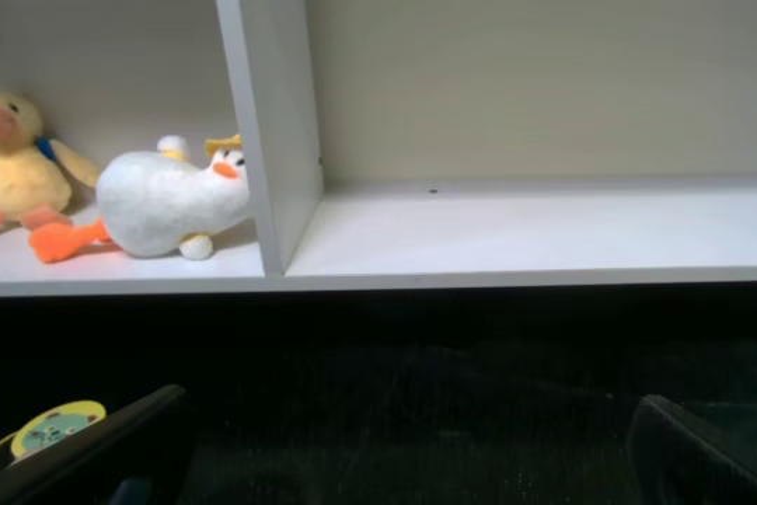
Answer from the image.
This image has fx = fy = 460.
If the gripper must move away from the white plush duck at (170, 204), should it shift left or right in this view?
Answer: right
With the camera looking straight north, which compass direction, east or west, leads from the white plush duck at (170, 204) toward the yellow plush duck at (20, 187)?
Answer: west
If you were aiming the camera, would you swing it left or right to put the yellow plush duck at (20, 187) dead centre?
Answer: left
